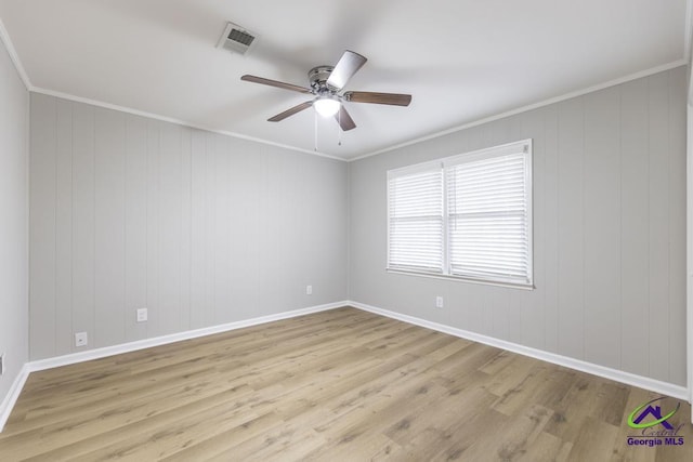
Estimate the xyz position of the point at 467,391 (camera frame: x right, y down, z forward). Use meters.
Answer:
(0.93, 1.23, 2.36)

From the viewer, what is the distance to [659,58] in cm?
223

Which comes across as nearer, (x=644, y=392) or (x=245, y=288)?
(x=644, y=392)

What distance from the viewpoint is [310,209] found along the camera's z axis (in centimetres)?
469

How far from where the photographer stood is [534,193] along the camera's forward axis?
302 centimetres

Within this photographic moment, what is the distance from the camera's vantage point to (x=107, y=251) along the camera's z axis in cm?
304

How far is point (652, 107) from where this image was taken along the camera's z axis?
2381 mm

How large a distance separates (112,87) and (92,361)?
2509 millimetres

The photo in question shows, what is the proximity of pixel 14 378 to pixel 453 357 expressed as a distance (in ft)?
11.7

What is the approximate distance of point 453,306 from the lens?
3691 mm

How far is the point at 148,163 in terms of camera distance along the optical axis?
3.29 meters

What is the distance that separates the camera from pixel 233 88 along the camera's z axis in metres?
2.69

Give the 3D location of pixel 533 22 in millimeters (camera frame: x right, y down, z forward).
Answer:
(1129, -1264, 1856)

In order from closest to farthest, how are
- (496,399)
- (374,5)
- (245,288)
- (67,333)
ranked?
(374,5) < (496,399) < (67,333) < (245,288)

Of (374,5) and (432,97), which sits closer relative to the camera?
(374,5)

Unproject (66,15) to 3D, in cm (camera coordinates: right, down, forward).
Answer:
(-164, -127, 180)

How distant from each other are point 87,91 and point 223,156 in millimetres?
1378

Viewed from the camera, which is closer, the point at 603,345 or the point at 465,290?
the point at 603,345

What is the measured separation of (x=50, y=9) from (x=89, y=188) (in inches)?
65.9

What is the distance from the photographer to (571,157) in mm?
2783

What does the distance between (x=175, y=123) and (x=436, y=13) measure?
117 inches

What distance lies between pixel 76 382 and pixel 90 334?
574 mm

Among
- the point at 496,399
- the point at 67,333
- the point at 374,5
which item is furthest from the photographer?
the point at 67,333
